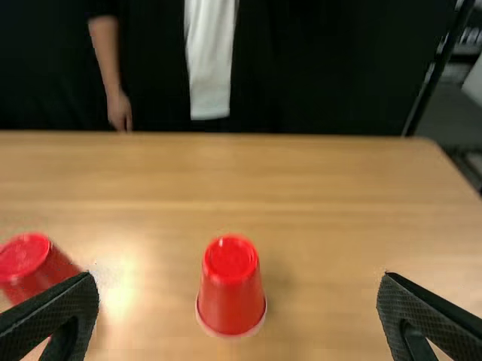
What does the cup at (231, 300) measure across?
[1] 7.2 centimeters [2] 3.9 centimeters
1

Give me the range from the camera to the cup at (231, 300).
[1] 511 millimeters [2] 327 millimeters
2

